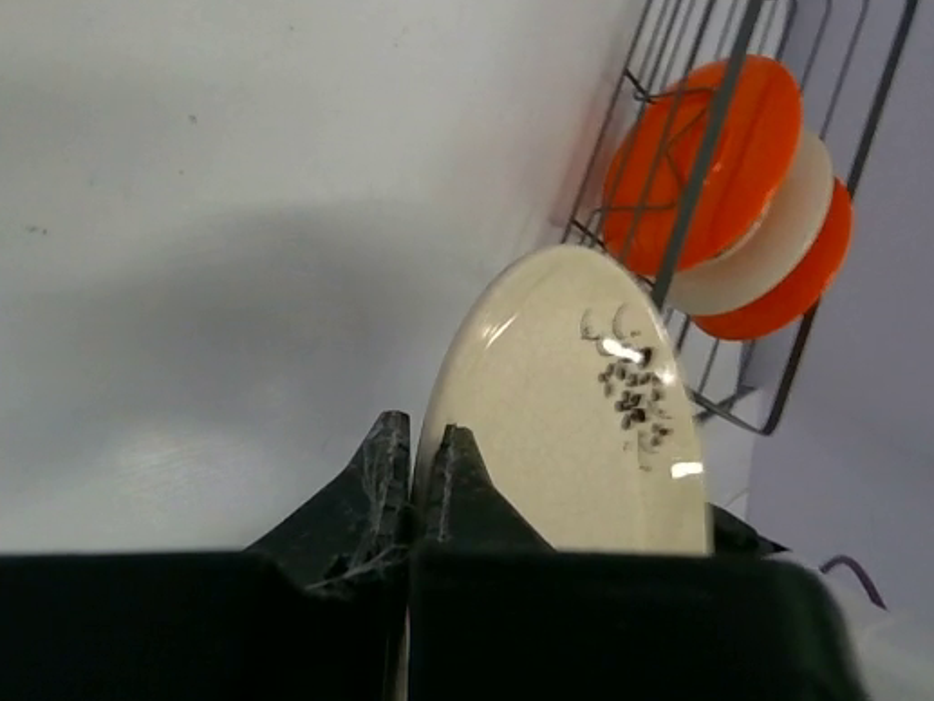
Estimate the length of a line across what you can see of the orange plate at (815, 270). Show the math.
True span ≈ 12.1 cm
Opposite edges: (725, 338), (852, 215)
Span in pixels = √((852 - 725)² + (338 - 215)²) = 177 px
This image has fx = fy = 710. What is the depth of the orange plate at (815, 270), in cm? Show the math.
Depth = focal length × true span / span in pixels = 710 × 12.1 / 177 = 48.5 cm
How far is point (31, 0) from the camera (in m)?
0.245
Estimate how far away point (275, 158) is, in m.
0.324
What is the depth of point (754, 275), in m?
0.452
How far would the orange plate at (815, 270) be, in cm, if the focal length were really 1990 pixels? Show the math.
Depth = focal length × true span / span in pixels = 1990 × 12.1 / 177 = 136.0 cm
